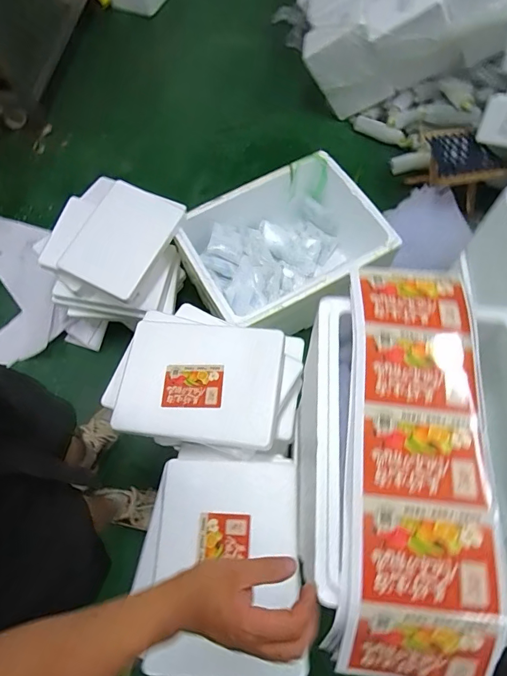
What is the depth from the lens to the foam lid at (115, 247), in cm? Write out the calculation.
Edges: (156, 195), (91, 286)
Physical size across the view: about 35.6 cm
Size in the image = sqrt((156 - 91)^2 + (286 - 195)^2) = 112 px
Focal length: about 410 px
Depth = focal length * physical size / size in the image = 410 * 35.6 / 112 = 130.3 cm
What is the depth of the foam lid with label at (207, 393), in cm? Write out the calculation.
Edges: (123, 375), (280, 392)
Physical size across the view: about 34.6 cm
Size in the image = sqrt((280 - 123)^2 + (392 - 375)^2) = 158 px
Depth = focal length * physical size / size in the image = 410 * 34.6 / 158 = 89.8 cm
